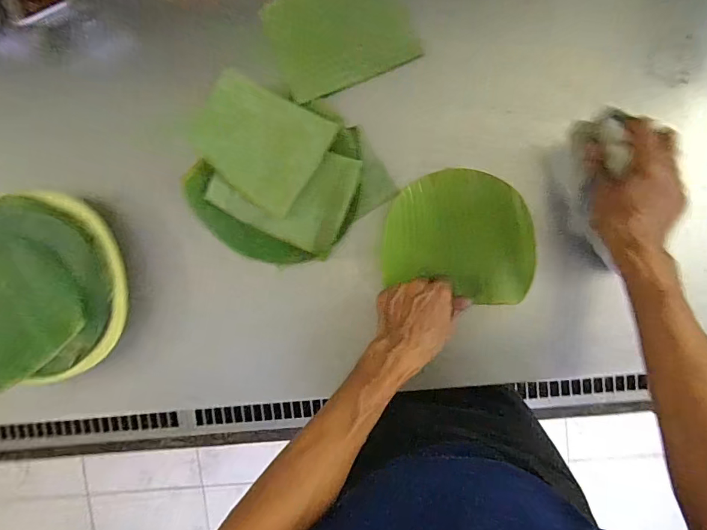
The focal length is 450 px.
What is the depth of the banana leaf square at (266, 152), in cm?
54.0
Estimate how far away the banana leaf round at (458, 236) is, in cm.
55.7
